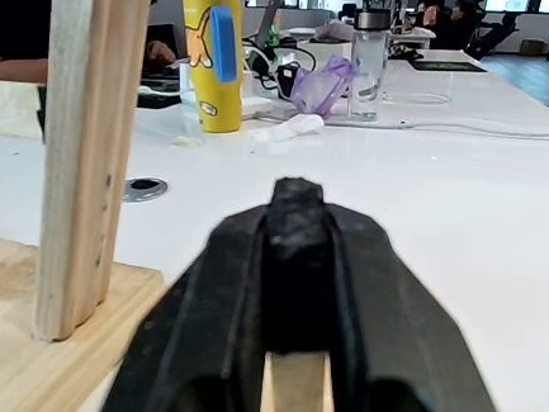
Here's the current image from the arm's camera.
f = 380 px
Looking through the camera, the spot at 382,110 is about 0.67 meters away.
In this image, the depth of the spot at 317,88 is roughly 0.67 meters.
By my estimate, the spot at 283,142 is 0.53 meters from the camera.
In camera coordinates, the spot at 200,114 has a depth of 0.58 meters.
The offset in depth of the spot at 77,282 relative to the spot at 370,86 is -0.49 meters.
